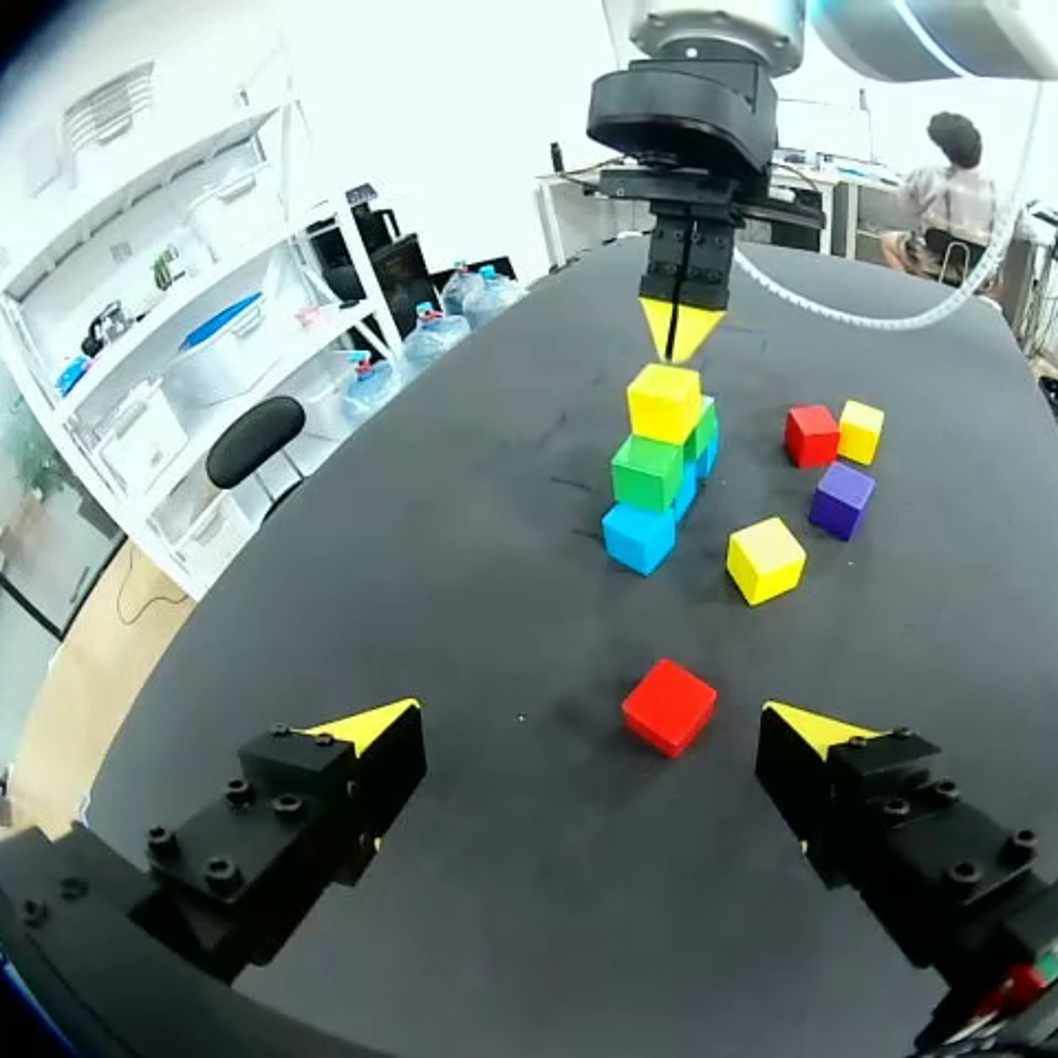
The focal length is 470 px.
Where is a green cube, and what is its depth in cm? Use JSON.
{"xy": [646, 468], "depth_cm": 23.6}
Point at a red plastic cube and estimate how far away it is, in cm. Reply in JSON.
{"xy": [671, 704], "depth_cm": 18.7}
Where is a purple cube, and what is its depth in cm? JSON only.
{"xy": [843, 494], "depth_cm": 24.1}
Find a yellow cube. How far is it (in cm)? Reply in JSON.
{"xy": [765, 552], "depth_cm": 22.7}
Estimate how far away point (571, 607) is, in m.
0.261
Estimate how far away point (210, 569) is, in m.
1.111
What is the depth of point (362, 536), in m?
0.327
